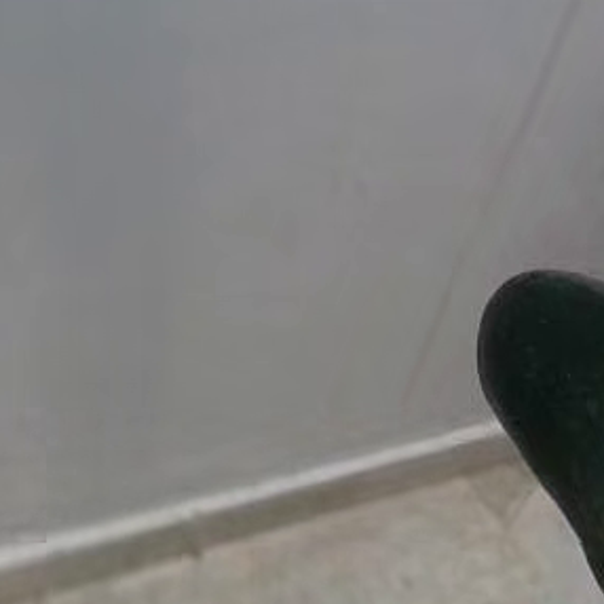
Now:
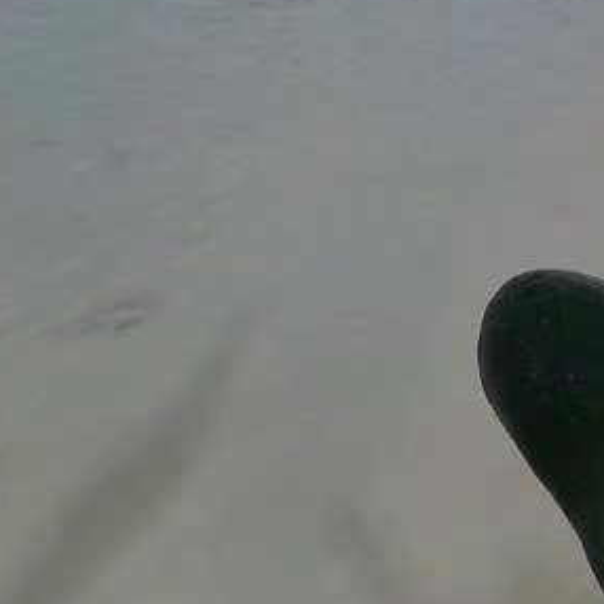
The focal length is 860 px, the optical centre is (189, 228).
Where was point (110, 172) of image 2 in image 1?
out of view
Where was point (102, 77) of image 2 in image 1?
out of view
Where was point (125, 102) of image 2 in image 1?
out of view
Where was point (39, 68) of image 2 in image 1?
out of view
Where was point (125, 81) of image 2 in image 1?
out of view
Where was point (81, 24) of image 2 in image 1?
out of view
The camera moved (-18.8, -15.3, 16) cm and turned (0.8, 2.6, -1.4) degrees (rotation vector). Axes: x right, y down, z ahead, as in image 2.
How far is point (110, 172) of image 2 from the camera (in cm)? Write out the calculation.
Same point in image 1: out of view, so can't triangulate
Depth by eye ≈ 23.1 cm
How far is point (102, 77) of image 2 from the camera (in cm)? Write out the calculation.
Same point in image 1: out of view, so can't triangulate
Depth by eye ≈ 21.3 cm
